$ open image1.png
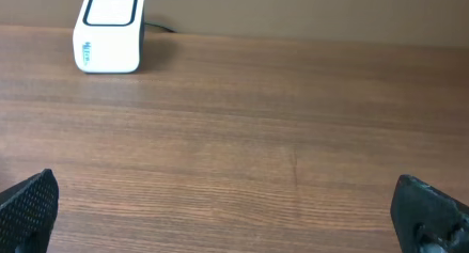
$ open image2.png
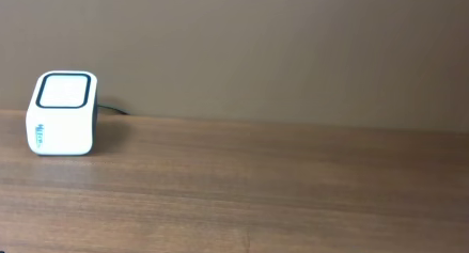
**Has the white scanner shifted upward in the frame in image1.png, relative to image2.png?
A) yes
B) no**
A

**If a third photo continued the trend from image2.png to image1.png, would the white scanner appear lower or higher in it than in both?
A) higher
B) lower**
A

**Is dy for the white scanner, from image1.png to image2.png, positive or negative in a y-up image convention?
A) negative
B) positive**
A

